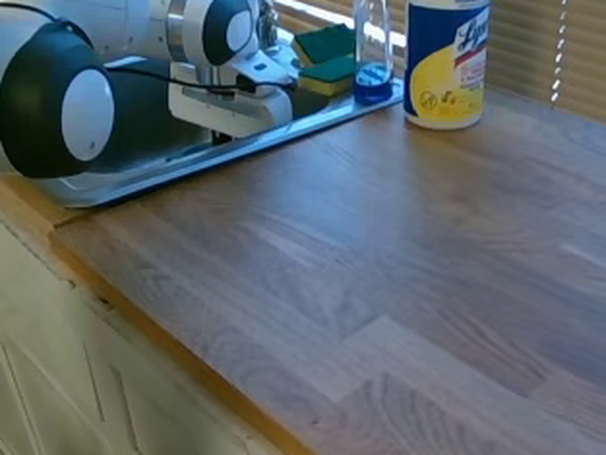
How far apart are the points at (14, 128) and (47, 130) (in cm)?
2.1
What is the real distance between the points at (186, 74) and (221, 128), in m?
0.09
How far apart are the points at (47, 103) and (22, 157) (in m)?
0.04
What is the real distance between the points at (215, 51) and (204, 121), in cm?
20.5
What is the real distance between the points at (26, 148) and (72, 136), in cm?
3.2
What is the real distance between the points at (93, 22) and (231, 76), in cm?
36.8
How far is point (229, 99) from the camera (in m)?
1.05
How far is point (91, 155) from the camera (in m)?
0.57
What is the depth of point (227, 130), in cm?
107.1
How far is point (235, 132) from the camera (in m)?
1.06
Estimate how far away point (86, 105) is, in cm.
54.3
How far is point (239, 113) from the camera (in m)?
1.04
